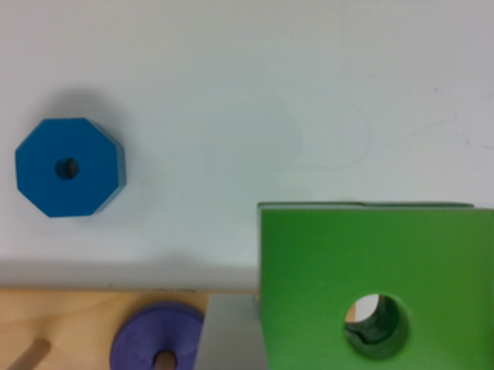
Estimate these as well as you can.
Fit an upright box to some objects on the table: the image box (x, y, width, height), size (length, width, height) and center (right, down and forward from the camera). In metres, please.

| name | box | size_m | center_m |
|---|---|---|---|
| blue octagonal block | [15, 119, 110, 98] | [0.071, 0.068, 0.028] | [-0.126, -0.013, 0.350] |

